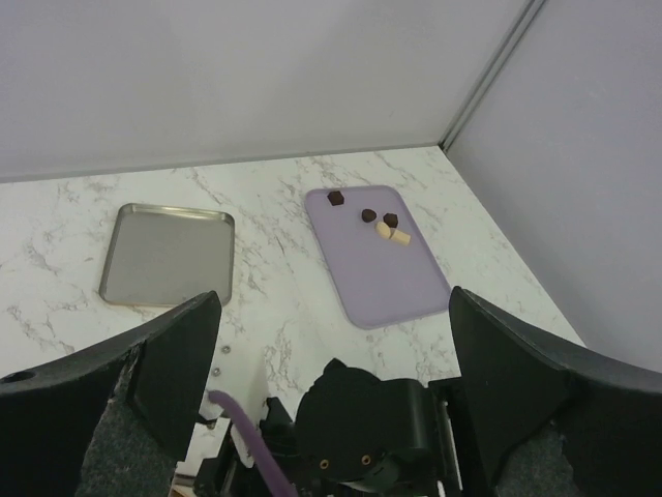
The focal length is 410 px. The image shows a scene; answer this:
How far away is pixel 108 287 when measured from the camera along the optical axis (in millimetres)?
585

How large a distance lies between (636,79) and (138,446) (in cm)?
88.8

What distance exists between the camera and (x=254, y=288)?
2.148 feet

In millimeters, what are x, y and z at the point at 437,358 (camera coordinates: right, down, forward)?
(168, 181, 678)

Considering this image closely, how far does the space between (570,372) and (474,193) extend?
1021 millimetres

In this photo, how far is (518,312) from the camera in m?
0.79

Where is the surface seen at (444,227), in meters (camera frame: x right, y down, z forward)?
(0.231, -0.050, 0.873)

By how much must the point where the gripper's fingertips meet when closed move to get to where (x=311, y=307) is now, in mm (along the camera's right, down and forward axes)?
(-39, 74, 517)

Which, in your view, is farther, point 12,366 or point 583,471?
point 12,366

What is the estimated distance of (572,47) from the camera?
0.77 metres

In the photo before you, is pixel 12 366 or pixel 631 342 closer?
pixel 12 366

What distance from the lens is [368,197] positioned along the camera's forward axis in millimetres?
852

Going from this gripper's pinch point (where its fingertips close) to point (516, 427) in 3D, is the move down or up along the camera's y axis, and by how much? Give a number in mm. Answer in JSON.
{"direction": "down", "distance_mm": 23}

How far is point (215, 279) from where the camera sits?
0.64 metres

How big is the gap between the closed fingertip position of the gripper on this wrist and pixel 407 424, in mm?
87

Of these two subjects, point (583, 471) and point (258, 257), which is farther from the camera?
point (258, 257)

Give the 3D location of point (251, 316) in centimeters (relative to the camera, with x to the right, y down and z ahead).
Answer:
(-13.1, 10.1, 62.5)

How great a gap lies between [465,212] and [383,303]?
0.35 m

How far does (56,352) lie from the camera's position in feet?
1.70

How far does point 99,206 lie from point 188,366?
0.65 meters

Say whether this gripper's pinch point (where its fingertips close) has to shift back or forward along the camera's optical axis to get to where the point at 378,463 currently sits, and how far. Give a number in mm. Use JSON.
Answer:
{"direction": "forward", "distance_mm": 41}

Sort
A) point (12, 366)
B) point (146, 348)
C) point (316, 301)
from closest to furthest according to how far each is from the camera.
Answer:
point (146, 348) → point (12, 366) → point (316, 301)

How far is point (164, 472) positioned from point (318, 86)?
751 mm

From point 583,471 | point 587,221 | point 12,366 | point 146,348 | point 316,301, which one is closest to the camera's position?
point 583,471

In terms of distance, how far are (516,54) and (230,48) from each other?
0.61m

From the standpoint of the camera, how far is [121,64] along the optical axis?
1.902 ft

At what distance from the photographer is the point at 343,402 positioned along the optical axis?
0.697ft
